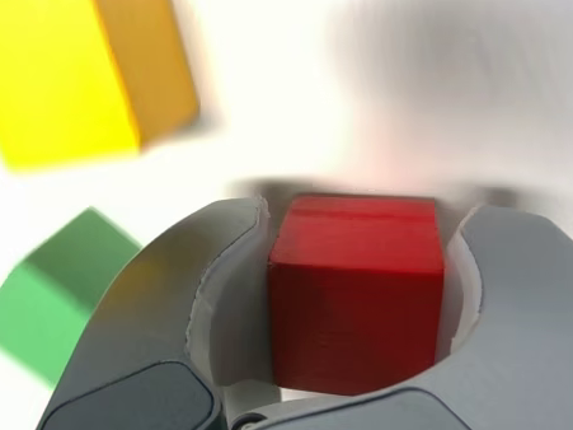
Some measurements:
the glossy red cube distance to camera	11.6cm
